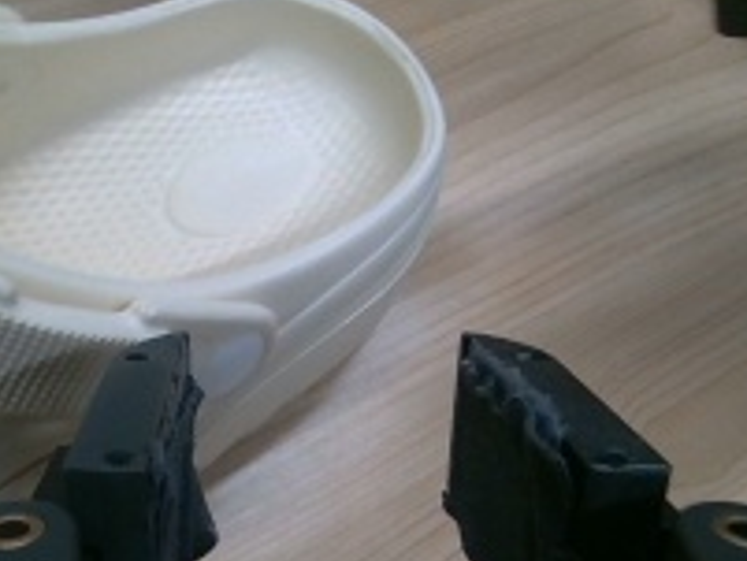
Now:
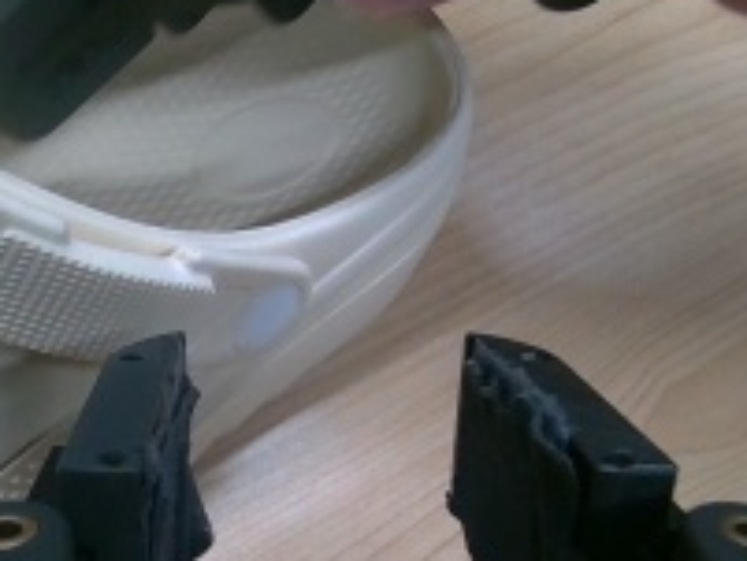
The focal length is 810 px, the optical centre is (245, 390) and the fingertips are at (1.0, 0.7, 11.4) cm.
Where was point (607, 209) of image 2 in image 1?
[590, 239]
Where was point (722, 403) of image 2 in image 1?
[703, 436]
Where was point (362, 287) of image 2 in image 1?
[334, 326]
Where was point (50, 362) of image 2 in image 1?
[0, 419]
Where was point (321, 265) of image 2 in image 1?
[287, 309]
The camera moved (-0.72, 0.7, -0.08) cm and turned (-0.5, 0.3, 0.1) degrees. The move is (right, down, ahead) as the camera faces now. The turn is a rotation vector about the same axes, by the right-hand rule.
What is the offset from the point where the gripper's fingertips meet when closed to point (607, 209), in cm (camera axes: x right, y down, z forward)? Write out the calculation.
Same point in image 1: (590, 239)
Lens distortion: small
Corrected for the turn = (590, 239) rotated by (0.5, -0.3, -0.1) degrees = (585, 231)
Parallax in x = 585 - 607 = -22 px
Pixels from centre = 585 - 245 = 340 px
Depth = (focal length * move right - pixels from centre * move ahead) / parallax = (810 * (-0.72) - 340 * (-0.08)) / (-22) = (-583.2 - (-27.2)) / (-22) = -556 / (-22) = 25.3 cm
Right of the camera = (x - centre x) * depth / focal length = (607 - 245) * 25.3 / 810 = 11.3 cm
Down from the camera = (y - centre y) * depth / focal length = (209 - 390) * 25.3 / 810 = -5.7 cm
From the fingertips = (right, down, depth) - fingertips = (11.3, -5.7, 25.3) - (1.0, 0.7, 11.4) = (10.3, -6.4, 13.9) cm
Between the fingers? no
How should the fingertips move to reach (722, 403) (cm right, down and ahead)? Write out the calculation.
Same point in image 1: (703, 436)
Lens distortion: small
Corrected for the turn = (703, 436) rotated by (0.5, -0.3, -0.1) degrees = (697, 428)
Parallax in x = 697 - 722 = -25 px
Pixels from centre = 697 - 245 = 452 px
Depth = (focal length * move right - pixels from centre * move ahead) / parallax = (810 * (-0.72) - 452 * (-0.08)) / (-25) = (-583.2 - (-36.16)) / (-25) = -547.04 / (-25) = 21.9 cm
Right of the camera = (x - centre x) * depth / focal length = (722 - 245) * 21.9 / 810 = 12.9 cm
Down from the camera = (y - centre y) * depth / focal length = (403 - 390) * 21.9 / 810 = 0.4 cm
From the fingertips = (right, down, depth) - fingertips = (12.9, 0.4, 21.9) - (1.0, 0.7, 11.4) = (11.9, -0.3, 10.5) cm
Between the fingers? no
